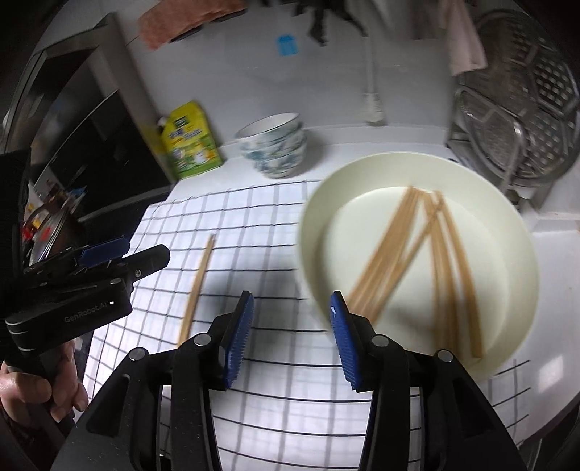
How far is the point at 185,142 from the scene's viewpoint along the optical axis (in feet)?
1.44

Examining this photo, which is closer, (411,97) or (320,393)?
(320,393)

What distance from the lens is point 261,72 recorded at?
33.4 cm

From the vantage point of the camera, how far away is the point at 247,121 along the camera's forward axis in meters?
0.42

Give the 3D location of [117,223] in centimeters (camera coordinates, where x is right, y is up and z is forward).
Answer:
(-47.9, 6.6, 47.7)

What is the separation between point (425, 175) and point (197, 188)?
0.45 meters

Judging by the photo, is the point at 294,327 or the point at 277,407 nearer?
the point at 277,407

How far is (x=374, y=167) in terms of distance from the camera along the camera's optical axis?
0.904 ft

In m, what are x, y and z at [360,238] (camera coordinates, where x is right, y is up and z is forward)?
(0.084, 0.010, 0.262)

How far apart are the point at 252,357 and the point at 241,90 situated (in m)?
0.47

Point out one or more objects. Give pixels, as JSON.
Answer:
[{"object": "cream plate", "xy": [515, 225]}]

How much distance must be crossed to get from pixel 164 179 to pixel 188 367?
53.6 cm

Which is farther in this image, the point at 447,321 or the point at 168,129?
the point at 168,129

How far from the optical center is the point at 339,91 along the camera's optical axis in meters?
0.35

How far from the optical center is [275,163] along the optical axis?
0.35 metres

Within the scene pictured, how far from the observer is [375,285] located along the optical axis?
221mm

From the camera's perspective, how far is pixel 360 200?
29.6 cm

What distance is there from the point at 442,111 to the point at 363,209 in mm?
343
